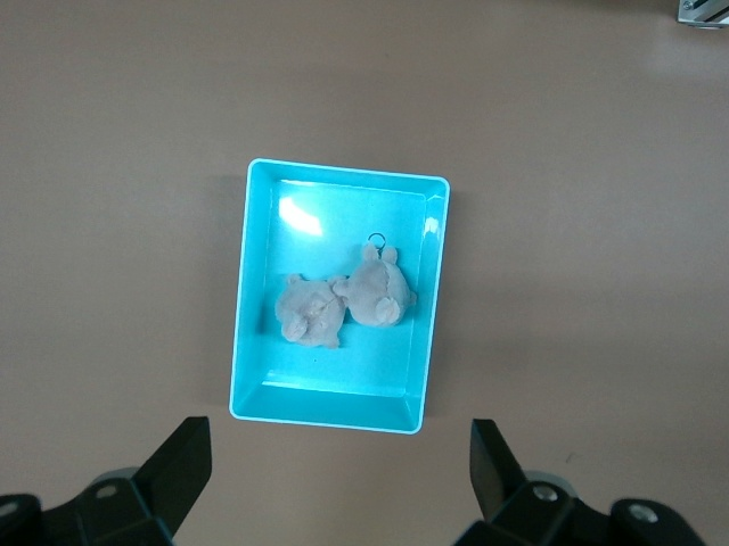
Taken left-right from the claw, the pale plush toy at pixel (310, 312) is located 6.5 centimetres left.
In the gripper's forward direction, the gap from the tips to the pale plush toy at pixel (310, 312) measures 40.8 centimetres.
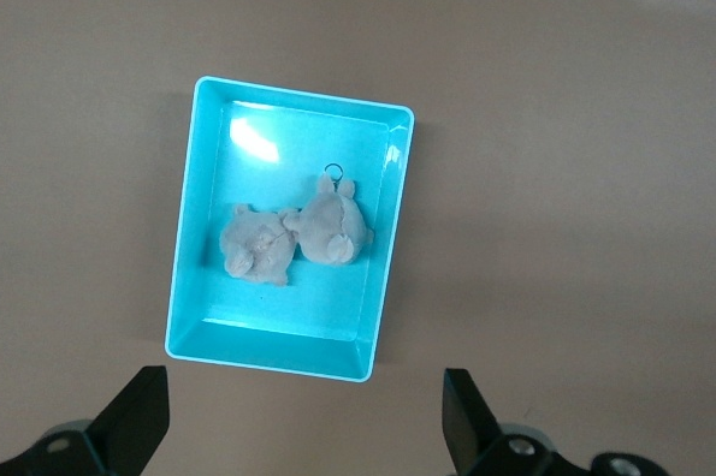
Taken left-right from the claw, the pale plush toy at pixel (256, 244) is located 8.3 centimetres left.
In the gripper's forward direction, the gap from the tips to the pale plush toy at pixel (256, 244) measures 39.4 centimetres.
